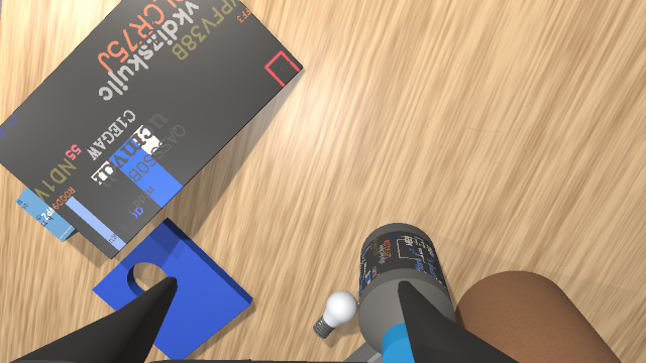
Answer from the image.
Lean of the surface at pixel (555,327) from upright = 1°
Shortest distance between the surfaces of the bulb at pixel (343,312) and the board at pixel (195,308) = 5 centimeters
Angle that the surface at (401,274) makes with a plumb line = 2°
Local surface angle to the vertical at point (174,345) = 90°
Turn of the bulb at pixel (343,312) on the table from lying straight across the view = 54°
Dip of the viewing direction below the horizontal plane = 71°
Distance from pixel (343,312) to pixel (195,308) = 12 centimeters
